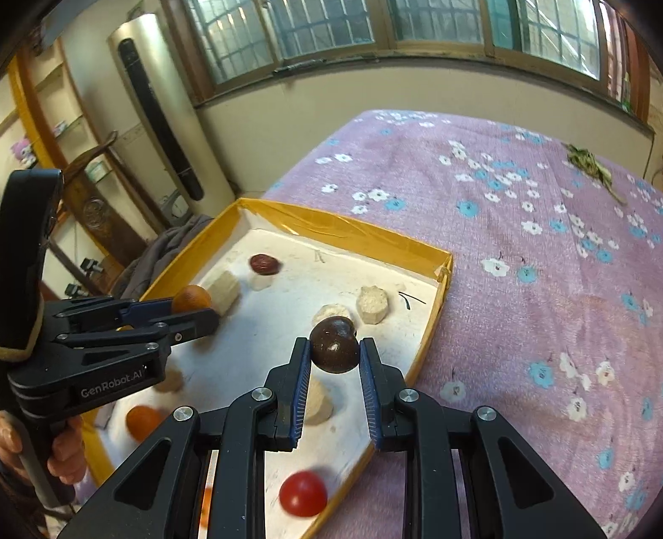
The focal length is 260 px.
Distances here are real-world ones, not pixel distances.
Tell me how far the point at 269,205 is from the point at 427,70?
106.8cm

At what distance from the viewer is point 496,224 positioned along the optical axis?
23.1 cm

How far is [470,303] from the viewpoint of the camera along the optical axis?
18.6 centimetres

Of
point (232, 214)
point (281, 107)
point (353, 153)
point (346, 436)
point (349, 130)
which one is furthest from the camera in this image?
point (281, 107)

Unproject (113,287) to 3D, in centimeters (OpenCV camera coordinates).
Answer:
(-66.7, 4.7, 58.6)

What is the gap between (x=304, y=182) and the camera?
351mm

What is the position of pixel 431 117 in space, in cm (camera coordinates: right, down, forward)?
(20.5, -31.4, 44.0)

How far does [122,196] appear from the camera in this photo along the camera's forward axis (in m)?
1.30

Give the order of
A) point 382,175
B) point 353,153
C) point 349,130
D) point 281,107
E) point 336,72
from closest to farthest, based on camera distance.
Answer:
point 382,175
point 353,153
point 349,130
point 336,72
point 281,107

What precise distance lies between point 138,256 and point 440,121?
0.93m

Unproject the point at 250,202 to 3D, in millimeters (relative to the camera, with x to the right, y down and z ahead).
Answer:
(-86, -72, 262)

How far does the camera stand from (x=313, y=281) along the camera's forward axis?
0.23m

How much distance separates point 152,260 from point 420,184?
0.73 m

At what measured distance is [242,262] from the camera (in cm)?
26.0

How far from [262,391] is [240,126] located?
1792 millimetres

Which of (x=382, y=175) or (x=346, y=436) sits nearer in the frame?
(x=346, y=436)

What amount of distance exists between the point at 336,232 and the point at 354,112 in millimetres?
1173

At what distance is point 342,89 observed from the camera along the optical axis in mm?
1045

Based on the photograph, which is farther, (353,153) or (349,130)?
(349,130)

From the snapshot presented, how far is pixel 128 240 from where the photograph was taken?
65.5 centimetres

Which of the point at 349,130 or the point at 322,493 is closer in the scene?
the point at 322,493

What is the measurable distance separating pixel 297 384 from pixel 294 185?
0.31m

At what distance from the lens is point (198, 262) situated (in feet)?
0.81
